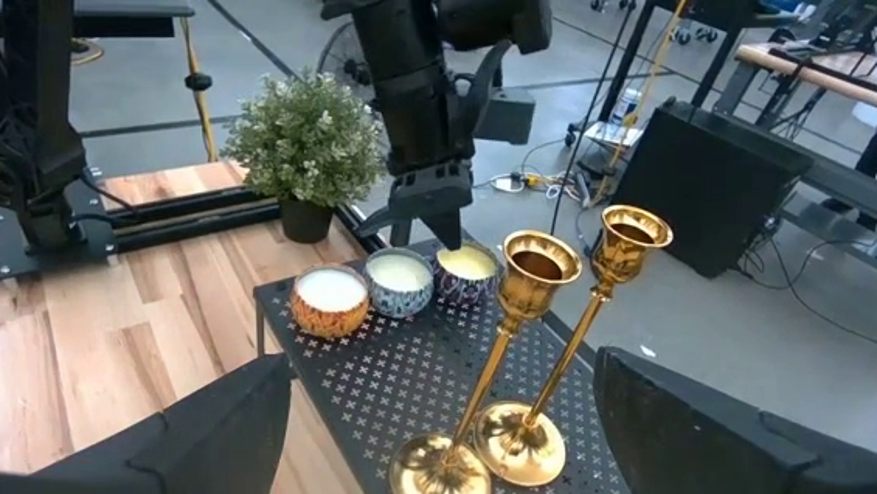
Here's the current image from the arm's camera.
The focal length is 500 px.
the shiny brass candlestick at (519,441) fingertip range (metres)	0.267
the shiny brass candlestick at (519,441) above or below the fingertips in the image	below
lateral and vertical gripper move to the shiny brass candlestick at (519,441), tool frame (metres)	right 0.073, down 0.170
